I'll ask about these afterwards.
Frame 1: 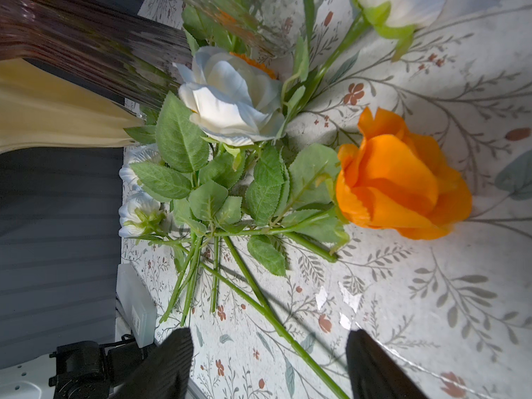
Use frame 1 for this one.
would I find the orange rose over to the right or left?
Right.
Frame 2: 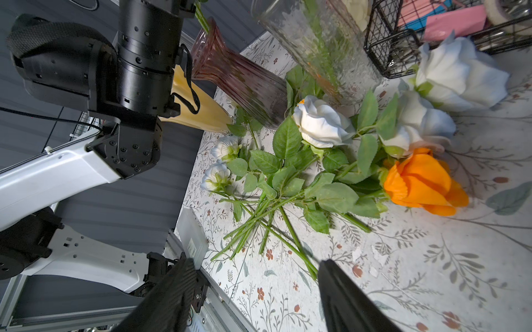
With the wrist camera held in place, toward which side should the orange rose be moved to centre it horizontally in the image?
Left.
